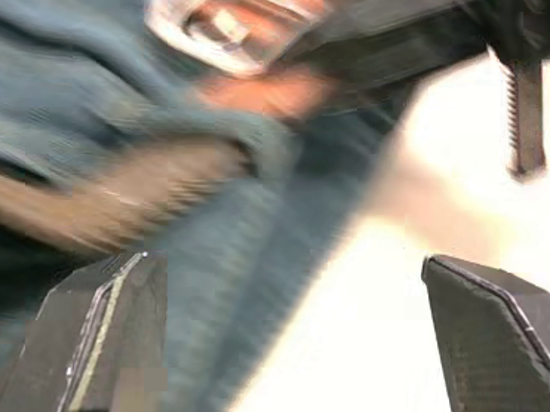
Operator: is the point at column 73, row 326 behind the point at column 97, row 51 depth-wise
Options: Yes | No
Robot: No
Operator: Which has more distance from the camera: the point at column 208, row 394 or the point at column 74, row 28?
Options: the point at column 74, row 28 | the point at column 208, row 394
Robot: the point at column 74, row 28
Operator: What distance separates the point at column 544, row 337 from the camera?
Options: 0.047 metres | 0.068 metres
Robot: 0.068 metres
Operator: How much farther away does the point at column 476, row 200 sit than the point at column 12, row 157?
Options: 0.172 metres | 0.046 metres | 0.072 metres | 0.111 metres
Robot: 0.111 metres
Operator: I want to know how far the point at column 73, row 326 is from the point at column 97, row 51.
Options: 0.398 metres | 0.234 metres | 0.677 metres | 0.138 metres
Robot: 0.138 metres
